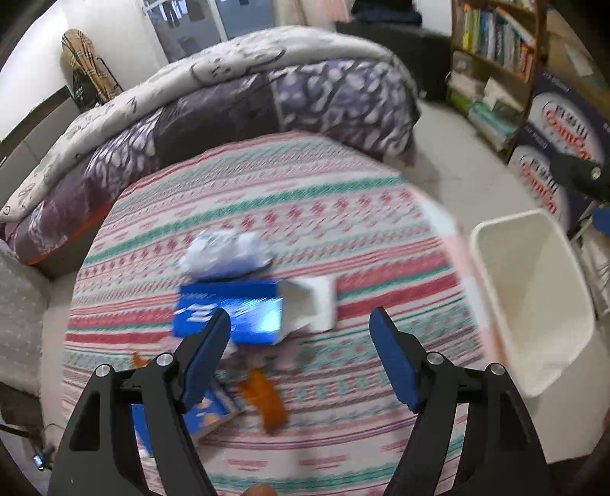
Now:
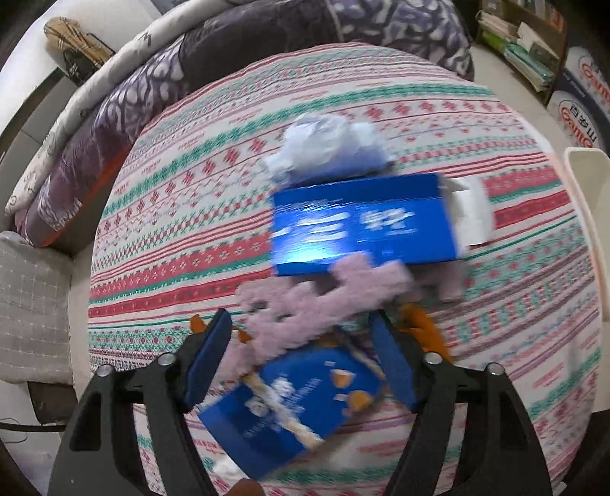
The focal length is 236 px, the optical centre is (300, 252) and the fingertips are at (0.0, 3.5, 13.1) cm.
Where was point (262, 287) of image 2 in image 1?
[173, 342]
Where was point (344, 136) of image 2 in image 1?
[225, 250]
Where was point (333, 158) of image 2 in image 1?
[215, 266]
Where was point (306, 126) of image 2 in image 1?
[202, 241]
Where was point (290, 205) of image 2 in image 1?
[187, 294]
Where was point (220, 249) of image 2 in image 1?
[156, 312]
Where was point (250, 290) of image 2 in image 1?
[167, 342]
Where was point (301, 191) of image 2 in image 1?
[193, 286]
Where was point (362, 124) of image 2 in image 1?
[248, 235]
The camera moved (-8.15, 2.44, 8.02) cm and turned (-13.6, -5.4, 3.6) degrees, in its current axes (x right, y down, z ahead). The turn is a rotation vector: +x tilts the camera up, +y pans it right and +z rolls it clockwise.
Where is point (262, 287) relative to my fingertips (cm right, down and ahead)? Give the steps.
Same point in image 1: (173, 342)
Lens distortion: too large to triangulate
Depth ≈ 15.4 cm
Right of the camera = (x − centre x) × depth / focal length = (262 − 300) × 15.4 / 236 = -2.5 cm
Down from the camera = (y − centre y) × depth / focal length = (287 − 252) × 15.4 / 236 = 2.3 cm
From the fingertips = (right, down, depth) − fingertips = (-2.5, 2.3, 15.4) − (0.0, 3.5, 13.1) = (-2.5, -1.2, 2.3) cm
Between the fingers? no
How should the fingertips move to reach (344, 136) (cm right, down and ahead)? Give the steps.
Same point in image 1: (225, 250)
Lens distortion: too large to triangulate
Depth ≈ 13.6 cm
Right of the camera ≈ 2.8 cm
Down from the camera ≈ -7.4 cm
From the fingertips = (right, down, depth) − fingertips = (2.8, -7.4, 13.6) − (0.0, 3.5, 13.1) = (2.8, -10.9, 0.5) cm
Between the fingers? no
